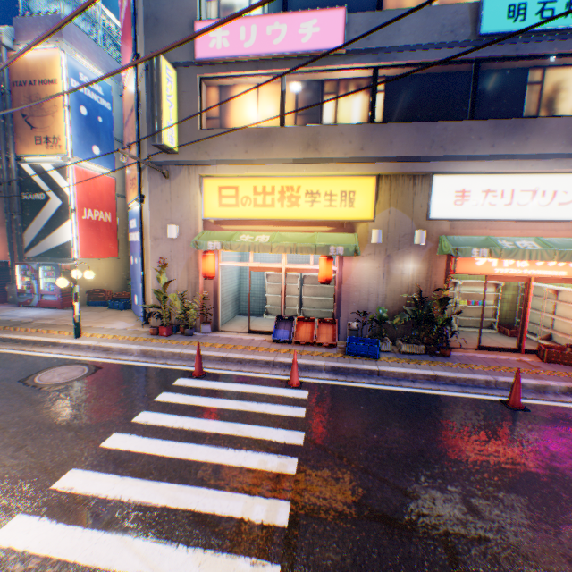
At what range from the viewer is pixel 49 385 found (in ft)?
21.3

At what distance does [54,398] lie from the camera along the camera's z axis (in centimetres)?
598

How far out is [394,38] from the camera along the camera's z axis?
8.10 metres

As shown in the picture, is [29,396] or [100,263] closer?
[29,396]

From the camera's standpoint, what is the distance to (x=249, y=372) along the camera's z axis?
750cm

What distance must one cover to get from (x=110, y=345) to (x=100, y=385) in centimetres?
232

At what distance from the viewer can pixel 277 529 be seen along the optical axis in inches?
130

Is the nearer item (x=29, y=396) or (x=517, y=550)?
(x=517, y=550)

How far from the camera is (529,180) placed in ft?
26.6

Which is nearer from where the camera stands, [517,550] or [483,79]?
[517,550]

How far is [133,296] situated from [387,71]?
12374 mm

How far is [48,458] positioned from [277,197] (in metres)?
8.09

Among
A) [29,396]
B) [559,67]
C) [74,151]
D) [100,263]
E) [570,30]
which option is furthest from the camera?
[100,263]

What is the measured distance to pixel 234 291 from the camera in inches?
488

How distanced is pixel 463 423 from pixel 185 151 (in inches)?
414

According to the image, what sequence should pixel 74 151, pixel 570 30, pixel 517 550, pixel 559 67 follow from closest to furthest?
pixel 517 550, pixel 570 30, pixel 559 67, pixel 74 151

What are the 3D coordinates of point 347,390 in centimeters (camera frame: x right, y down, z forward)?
(143, 243, 668)

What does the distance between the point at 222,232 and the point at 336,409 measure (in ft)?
21.4

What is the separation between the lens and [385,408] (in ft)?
19.5

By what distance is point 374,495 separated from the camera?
381 centimetres

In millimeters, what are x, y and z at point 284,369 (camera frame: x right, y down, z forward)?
(-36, 2245, 7684)

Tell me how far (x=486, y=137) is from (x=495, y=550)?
9.25m

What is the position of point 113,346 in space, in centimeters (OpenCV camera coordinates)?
(-516, 180, 854)
